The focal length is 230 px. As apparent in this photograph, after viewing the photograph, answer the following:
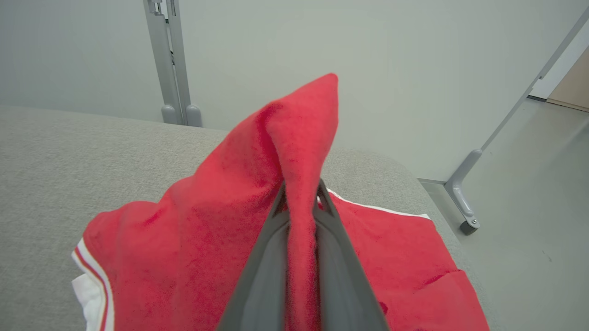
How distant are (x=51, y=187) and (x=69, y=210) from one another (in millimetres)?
43

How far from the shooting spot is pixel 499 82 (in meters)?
0.565

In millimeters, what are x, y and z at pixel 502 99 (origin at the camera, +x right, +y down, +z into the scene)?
(575, -176, 600)

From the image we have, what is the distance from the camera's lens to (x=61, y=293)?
6.09 inches

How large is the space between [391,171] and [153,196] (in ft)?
1.009

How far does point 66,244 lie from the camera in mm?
180

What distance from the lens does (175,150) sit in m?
0.293

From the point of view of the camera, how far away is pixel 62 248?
0.177m

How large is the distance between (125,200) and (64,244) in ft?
0.190

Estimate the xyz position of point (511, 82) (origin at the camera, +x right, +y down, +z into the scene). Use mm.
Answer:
(571, -210, 569)

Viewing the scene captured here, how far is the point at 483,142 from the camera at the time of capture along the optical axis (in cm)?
69.5

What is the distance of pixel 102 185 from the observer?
0.757 ft

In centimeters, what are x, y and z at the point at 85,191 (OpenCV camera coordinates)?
(-21.1, 3.0, 22.1)

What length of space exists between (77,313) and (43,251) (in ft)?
0.219

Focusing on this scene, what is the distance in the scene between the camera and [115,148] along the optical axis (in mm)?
278

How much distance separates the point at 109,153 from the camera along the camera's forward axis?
270 millimetres
